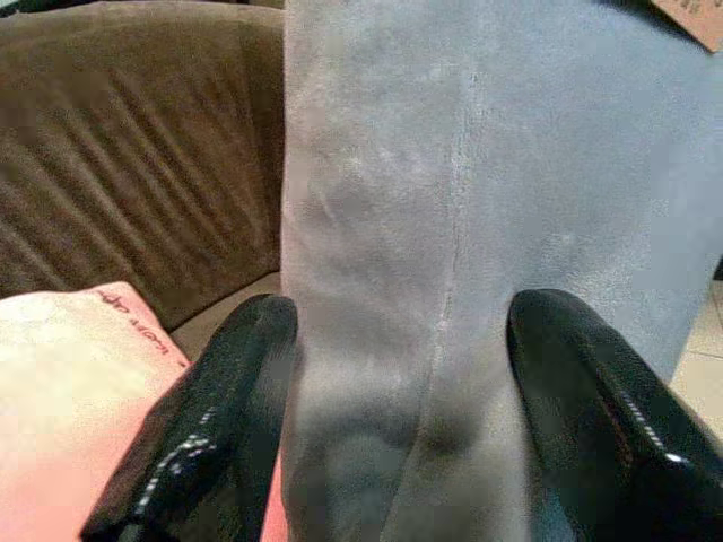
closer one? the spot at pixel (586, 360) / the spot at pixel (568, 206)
the spot at pixel (586, 360)
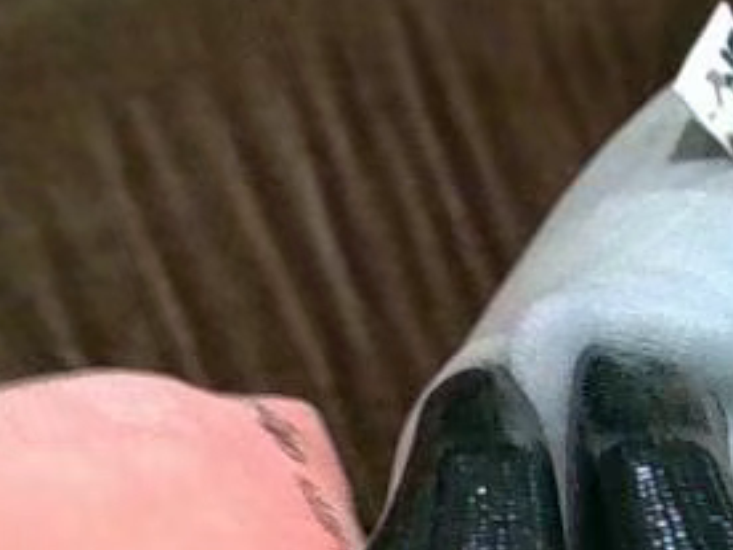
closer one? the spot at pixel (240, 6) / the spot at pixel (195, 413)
the spot at pixel (195, 413)
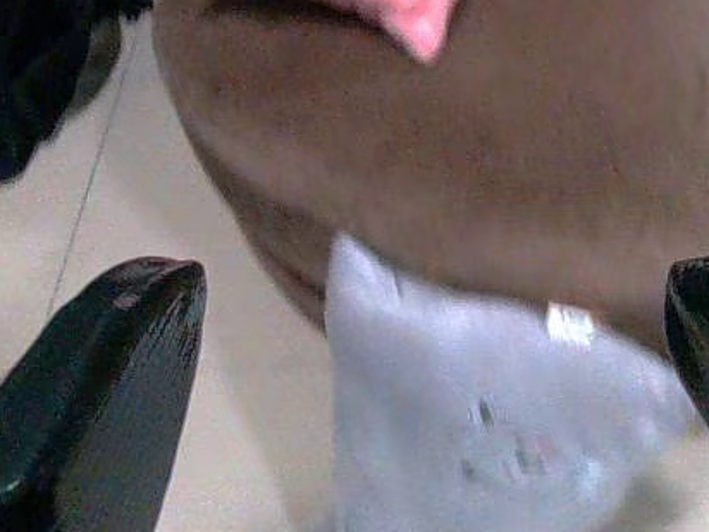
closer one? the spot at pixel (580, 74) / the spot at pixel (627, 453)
the spot at pixel (627, 453)
